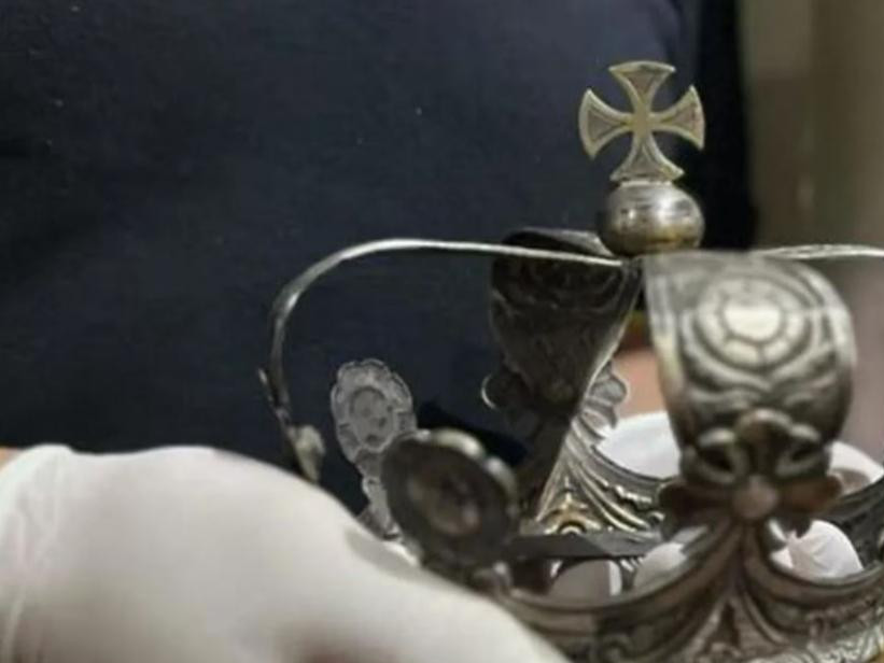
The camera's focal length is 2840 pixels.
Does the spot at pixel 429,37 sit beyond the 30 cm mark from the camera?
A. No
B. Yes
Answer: B.
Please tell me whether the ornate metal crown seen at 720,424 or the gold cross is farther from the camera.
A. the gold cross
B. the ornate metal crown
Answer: A.
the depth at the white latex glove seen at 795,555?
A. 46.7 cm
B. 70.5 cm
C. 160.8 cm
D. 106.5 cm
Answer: B.
